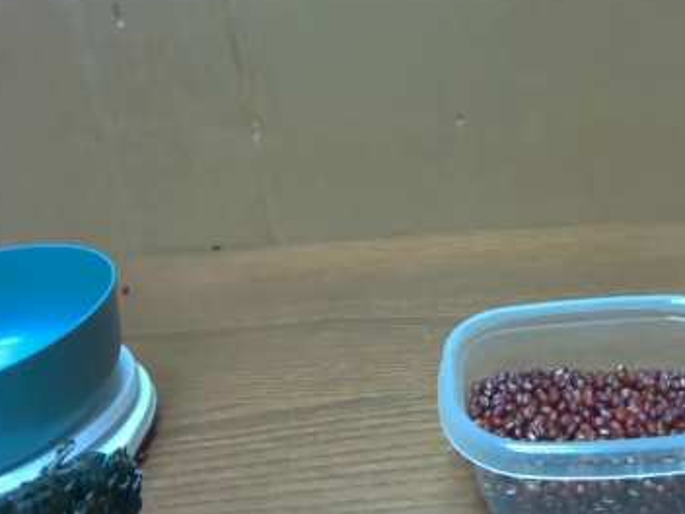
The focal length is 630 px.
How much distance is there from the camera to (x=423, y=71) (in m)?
0.560

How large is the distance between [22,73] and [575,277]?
524 millimetres

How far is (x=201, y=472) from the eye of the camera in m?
0.374

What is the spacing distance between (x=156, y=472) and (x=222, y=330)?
0.150 meters

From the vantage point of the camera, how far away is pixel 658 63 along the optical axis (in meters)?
0.521

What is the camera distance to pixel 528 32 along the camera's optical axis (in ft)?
1.738

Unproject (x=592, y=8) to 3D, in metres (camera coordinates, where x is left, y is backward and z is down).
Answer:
(-0.214, -0.512, -0.213)

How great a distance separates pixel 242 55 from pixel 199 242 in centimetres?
19.6

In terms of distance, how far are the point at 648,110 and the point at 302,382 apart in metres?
0.390

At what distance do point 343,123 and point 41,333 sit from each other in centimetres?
30.0

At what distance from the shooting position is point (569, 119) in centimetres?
55.7

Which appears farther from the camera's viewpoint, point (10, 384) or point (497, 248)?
point (497, 248)

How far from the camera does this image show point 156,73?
0.600 metres

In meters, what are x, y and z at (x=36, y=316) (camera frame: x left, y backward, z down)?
(0.193, -0.442, 0.038)

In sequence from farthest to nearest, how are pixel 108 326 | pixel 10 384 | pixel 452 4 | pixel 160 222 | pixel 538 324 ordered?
1. pixel 160 222
2. pixel 452 4
3. pixel 108 326
4. pixel 538 324
5. pixel 10 384

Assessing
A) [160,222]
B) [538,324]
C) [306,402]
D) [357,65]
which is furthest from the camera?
[160,222]

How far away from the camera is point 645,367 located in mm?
331

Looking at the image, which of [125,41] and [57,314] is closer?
[57,314]

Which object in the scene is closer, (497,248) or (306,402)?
(306,402)

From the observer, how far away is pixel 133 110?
620 millimetres

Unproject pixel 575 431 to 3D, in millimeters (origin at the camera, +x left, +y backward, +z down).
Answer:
(-111, -289, 84)

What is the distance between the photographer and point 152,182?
2.134 feet

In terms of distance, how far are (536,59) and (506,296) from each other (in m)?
0.216
